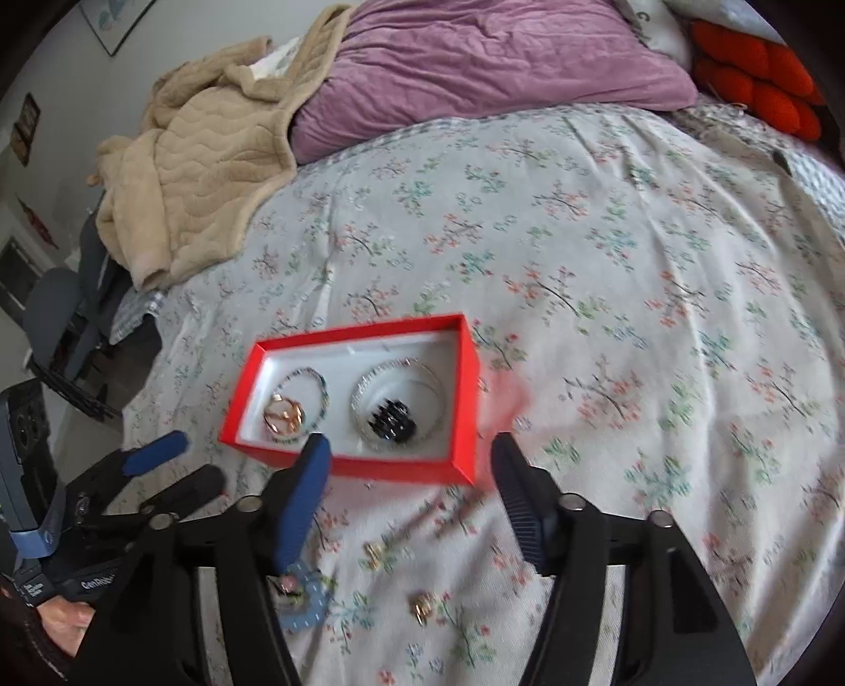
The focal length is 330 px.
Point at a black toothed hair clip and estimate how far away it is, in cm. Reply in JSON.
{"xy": [393, 417], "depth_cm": 18.2}
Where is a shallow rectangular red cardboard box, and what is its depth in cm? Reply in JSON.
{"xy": [369, 467], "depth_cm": 17.7}
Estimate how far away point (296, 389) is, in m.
0.238
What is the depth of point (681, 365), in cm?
16.4
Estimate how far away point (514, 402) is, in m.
0.206
